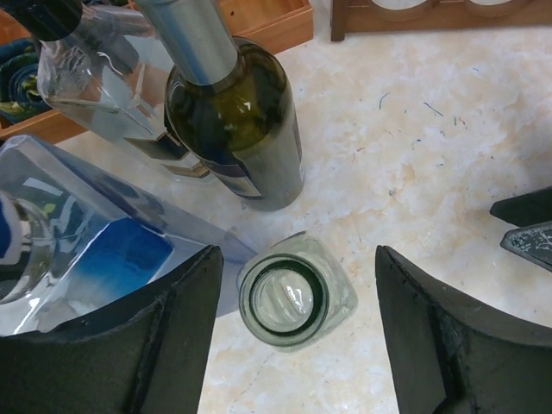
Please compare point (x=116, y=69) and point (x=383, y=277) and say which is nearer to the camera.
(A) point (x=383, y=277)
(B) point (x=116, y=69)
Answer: A
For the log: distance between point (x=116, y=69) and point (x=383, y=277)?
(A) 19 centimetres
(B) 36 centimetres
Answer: A
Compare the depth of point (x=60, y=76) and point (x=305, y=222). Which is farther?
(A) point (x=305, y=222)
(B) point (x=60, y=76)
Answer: A
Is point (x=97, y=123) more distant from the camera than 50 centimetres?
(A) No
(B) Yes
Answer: A
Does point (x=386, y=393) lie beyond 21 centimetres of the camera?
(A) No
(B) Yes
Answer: B
